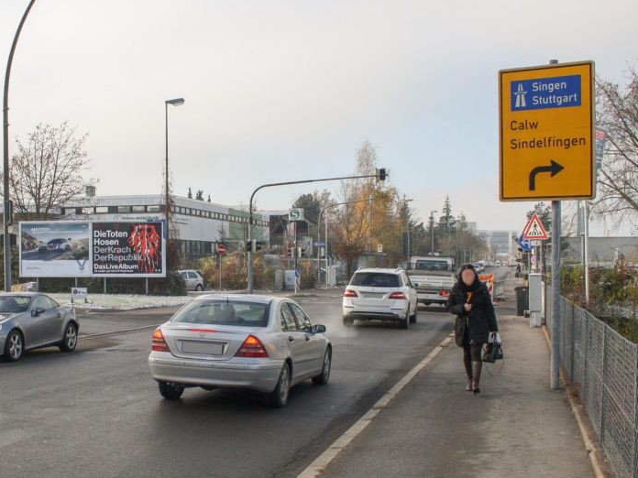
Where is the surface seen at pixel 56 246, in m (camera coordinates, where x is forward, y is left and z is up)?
(38.19, 12.70, -0.38)

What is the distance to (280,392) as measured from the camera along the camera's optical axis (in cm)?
987

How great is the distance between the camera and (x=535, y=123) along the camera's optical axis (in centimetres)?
1081

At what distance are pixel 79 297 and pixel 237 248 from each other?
31.1 meters

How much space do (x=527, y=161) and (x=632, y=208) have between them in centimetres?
1386

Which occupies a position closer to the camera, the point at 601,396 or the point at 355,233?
the point at 601,396

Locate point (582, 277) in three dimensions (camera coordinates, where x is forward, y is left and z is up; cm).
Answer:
(2126, -713, -105)

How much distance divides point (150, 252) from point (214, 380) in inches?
1183

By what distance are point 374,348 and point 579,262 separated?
14645 mm

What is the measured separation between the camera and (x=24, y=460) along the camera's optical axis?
7142 mm

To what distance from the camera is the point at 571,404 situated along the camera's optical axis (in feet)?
32.8

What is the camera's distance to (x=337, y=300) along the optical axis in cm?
4055

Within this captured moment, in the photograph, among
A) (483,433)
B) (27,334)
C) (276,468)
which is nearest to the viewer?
(276,468)

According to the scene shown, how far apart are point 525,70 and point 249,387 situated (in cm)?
574

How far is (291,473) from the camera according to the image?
679cm

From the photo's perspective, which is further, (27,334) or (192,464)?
(27,334)

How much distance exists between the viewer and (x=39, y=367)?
46.0ft

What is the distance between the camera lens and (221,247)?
1761 inches

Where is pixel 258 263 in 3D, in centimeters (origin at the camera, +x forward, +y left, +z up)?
(5198, 396, -160)

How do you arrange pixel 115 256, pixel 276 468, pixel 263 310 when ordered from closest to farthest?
pixel 276 468 → pixel 263 310 → pixel 115 256

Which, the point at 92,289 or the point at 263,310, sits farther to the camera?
the point at 92,289

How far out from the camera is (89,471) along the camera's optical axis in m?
6.77

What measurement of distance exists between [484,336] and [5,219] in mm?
14647
